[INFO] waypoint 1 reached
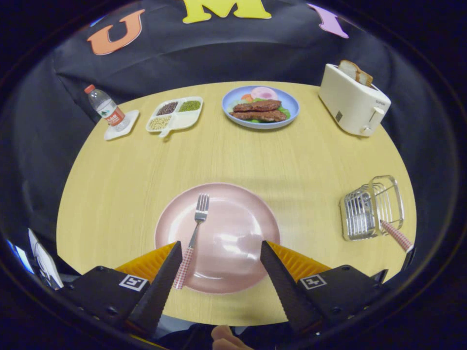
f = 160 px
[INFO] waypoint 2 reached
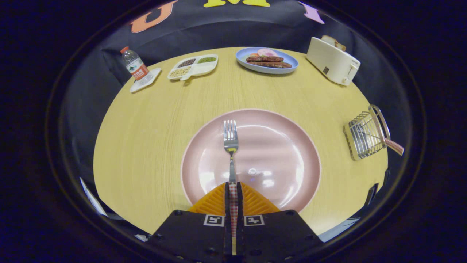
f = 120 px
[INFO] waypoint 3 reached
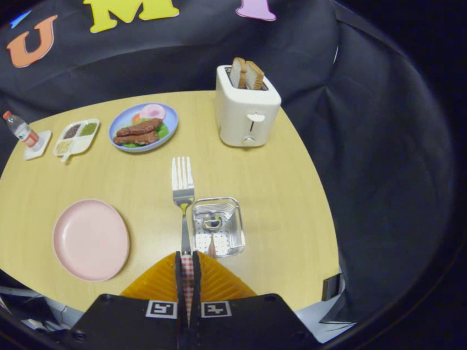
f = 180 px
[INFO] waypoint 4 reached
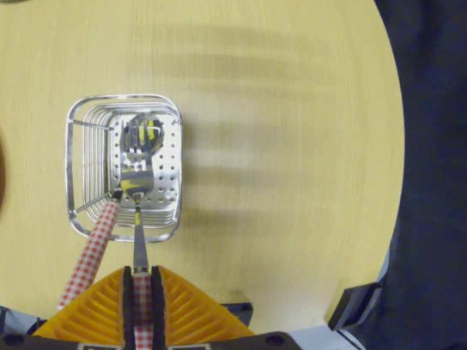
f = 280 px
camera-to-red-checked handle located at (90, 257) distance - 14 centimetres
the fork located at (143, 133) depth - 24 centimetres
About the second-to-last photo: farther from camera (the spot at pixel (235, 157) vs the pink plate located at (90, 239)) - the spot at pixel (235, 157)
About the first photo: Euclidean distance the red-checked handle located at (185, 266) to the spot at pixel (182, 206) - 12 centimetres
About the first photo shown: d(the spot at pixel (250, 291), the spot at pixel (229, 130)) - 39 centimetres
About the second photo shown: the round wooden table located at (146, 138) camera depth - 21 centimetres
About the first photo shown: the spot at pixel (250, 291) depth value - 19 centimetres
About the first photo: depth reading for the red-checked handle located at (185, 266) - 20 centimetres
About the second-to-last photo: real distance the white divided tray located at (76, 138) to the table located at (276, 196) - 63 centimetres
